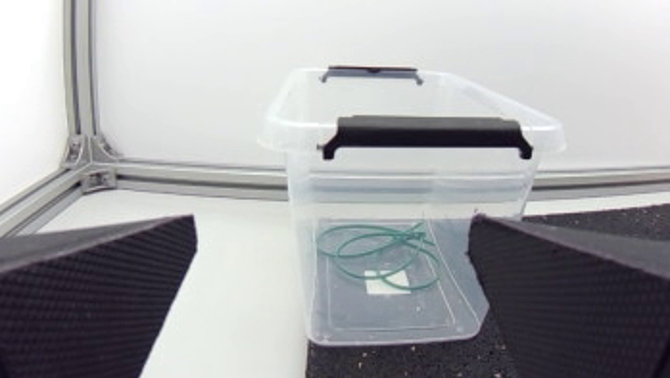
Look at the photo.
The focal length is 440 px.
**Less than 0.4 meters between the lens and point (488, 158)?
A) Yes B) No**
A)

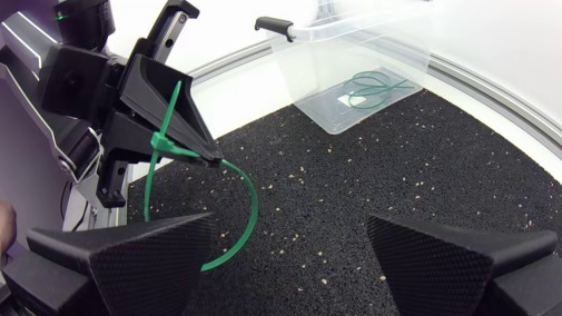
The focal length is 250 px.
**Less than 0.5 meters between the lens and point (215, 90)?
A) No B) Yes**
A)

